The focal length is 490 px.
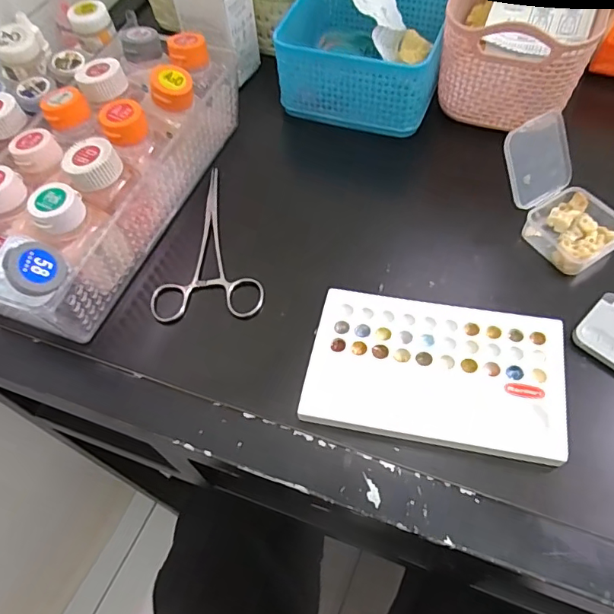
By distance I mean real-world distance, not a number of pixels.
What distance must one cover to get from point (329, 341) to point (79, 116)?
9.41 inches

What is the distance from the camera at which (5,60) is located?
0.39 meters

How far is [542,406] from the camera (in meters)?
0.28

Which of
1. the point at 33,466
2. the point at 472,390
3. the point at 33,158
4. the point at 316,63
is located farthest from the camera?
the point at 33,466

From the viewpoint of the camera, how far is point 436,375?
29.7 cm

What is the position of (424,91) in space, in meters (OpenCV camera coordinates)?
(0.095, -0.171, 0.405)

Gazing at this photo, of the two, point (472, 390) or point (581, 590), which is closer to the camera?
point (581, 590)

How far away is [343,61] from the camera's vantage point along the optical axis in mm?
403

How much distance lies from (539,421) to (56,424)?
1.312 ft

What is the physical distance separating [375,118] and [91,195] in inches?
9.27

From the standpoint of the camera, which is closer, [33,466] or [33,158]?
[33,158]

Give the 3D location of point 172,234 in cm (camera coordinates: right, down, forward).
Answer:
(-10.5, -5.5, 39.1)

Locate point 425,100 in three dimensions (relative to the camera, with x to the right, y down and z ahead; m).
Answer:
(0.099, -0.169, 0.419)

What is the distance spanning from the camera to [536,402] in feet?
0.92

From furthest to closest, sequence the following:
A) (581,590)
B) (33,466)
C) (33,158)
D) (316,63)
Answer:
(33,466) > (316,63) > (33,158) > (581,590)

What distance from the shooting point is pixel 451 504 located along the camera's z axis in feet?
0.85

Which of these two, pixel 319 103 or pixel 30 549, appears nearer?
pixel 319 103

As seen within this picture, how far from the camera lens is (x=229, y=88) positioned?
16.27 inches

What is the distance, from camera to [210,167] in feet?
1.37

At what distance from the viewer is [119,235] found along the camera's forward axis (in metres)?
0.33

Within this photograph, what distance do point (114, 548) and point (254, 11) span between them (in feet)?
3.00

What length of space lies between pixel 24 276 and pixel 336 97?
28.2 centimetres

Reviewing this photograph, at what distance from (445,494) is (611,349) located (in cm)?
14.4
